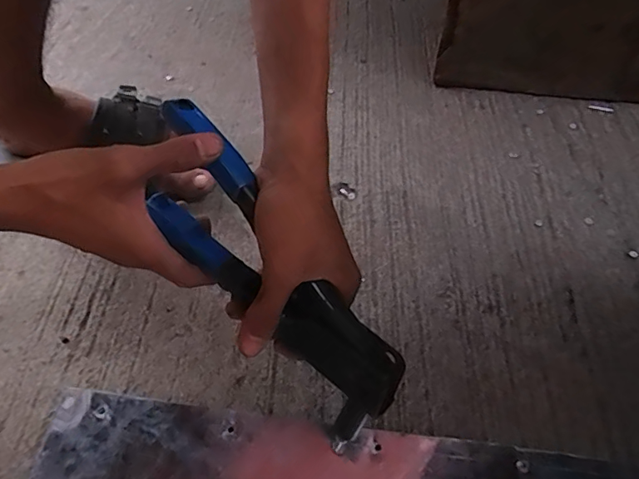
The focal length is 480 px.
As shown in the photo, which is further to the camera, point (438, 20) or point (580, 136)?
point (438, 20)

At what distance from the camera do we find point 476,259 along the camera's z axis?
479mm

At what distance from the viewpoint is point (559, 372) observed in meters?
0.409

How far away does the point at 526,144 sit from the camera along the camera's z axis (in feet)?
1.889

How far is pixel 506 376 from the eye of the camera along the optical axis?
41.0cm

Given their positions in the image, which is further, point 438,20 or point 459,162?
point 438,20

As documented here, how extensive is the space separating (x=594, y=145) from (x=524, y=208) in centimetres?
13.9

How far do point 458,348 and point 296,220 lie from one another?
0.733ft

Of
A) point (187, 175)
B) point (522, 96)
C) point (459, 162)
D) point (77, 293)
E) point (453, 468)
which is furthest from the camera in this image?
point (522, 96)

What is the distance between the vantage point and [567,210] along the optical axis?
0.517 metres

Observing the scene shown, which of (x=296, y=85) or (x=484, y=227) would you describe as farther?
(x=484, y=227)

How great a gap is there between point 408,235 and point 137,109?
0.306 m

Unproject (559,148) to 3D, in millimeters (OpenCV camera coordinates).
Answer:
(284, -108, 569)

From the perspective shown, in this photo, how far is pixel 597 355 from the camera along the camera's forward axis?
41.8 centimetres

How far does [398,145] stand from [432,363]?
271 millimetres

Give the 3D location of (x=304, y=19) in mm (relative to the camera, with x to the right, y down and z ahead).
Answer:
(-9, -130, 284)

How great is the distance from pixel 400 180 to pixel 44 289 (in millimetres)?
376

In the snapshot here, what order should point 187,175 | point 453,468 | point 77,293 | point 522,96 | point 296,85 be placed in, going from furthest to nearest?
point 522,96, point 187,175, point 77,293, point 453,468, point 296,85

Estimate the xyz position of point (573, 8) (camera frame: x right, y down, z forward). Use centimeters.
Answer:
(28.6, -26.0, 54.1)

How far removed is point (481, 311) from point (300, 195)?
247 mm

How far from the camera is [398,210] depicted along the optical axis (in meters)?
0.514

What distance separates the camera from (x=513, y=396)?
0.401m

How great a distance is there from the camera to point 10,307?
17.14 inches
